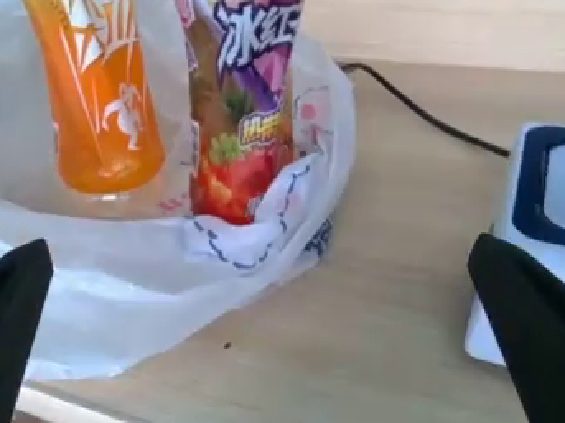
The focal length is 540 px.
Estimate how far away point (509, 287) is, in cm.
11.1
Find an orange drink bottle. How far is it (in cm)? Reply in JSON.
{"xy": [83, 10], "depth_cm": 27.1}
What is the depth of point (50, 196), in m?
0.340
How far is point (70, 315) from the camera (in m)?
0.222
